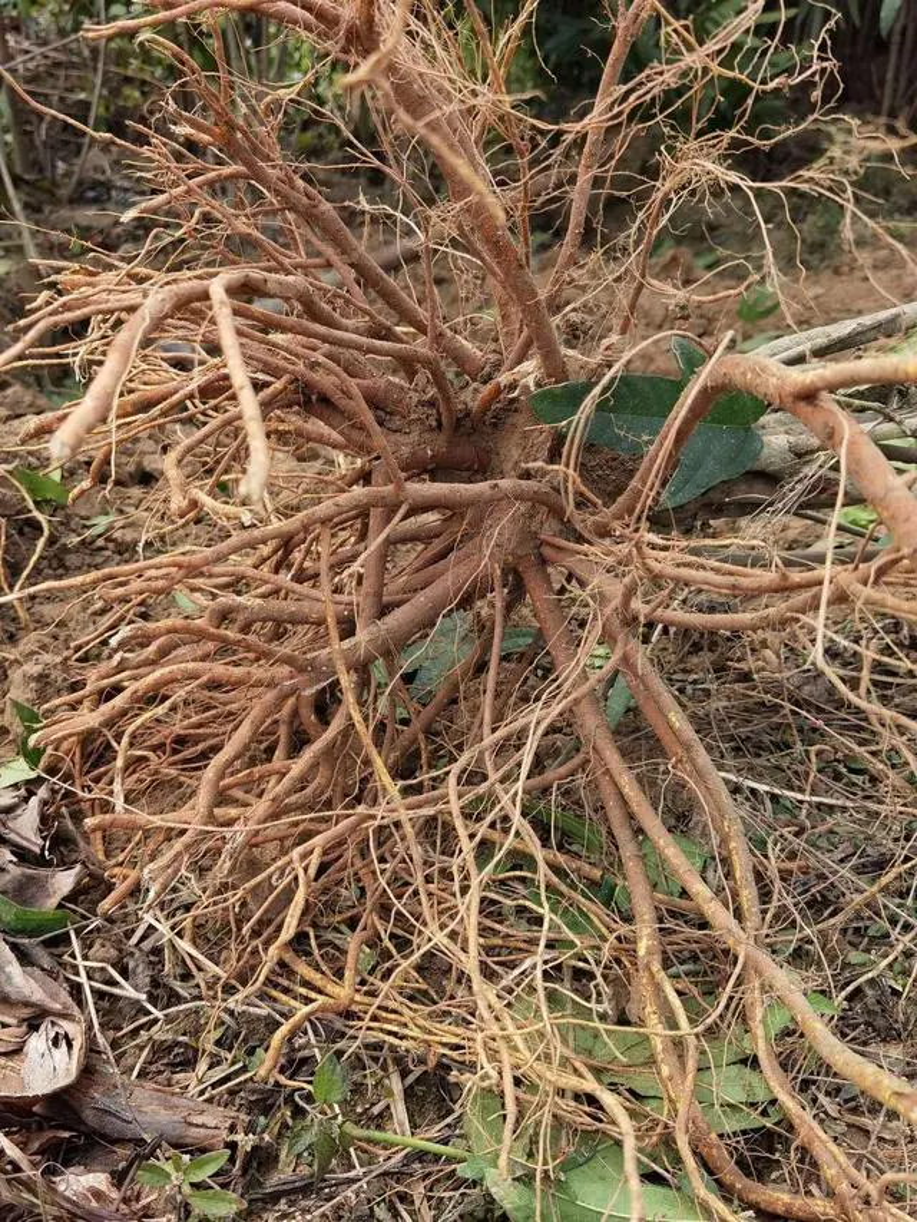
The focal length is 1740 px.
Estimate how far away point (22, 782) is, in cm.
93.6
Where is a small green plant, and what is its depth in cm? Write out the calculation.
Pixel: (189, 1182)
Edges: (141, 1163), (244, 1205)
Apparent size = sqrt((244 - 141)**2 + (1205 - 1163)**2) = 111 px
Physical size ~ 4.7 cm
Depth = focal length * physical size / apparent size = 1740 * 4.7 / 111 = 73.7 cm
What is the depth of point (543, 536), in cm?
88.9
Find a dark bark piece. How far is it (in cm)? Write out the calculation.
Pixel: (145, 1110)
Edges: (62, 1092), (239, 1131)
Apparent size = sqrt((239 - 62)**2 + (1131 - 1092)**2) = 181 px
Physical size ~ 8.2 cm
Depth = focal length * physical size / apparent size = 1740 * 8.2 / 181 = 78.8 cm
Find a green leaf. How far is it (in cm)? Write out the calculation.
Pixel: (648, 417)
Edges: (533, 394), (760, 451)
Apparent size = sqrt((760 - 533)**2 + (451 - 394)**2) = 234 px
Physical size ~ 11.9 cm
Depth = focal length * physical size / apparent size = 1740 * 11.9 / 234 = 88.5 cm
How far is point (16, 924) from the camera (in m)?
0.847
